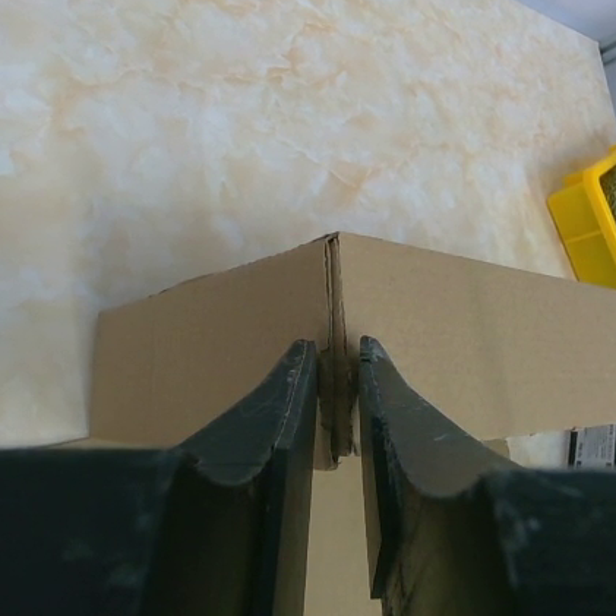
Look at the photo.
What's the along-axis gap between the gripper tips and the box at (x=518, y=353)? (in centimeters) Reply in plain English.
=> The forward offset of the box at (x=518, y=353) from the gripper's fingertips along the gripper's pointing direction is 2.6cm.
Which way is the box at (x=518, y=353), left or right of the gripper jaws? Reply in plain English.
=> Horizontally, the box at (x=518, y=353) is offset from the gripper to the right.
